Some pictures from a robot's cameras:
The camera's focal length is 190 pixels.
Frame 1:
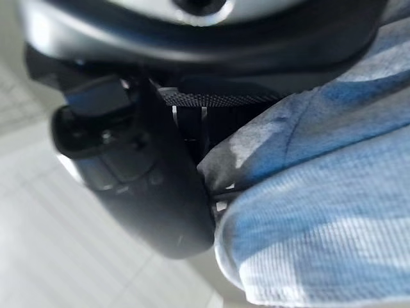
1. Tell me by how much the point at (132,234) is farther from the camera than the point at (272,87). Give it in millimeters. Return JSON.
{"result_mm": 21}
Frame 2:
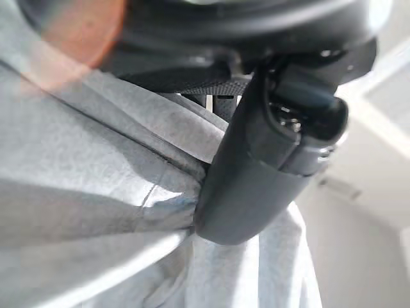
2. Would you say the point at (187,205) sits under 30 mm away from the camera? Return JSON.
{"result": false}
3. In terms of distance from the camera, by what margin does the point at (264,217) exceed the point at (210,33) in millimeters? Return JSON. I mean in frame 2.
{"result_mm": 24}
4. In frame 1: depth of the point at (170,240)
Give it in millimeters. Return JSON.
{"result_mm": 87}
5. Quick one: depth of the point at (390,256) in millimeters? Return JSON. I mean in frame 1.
{"result_mm": 59}
